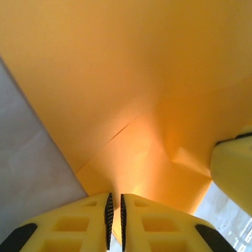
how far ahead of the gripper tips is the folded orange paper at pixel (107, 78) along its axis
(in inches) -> 0.3
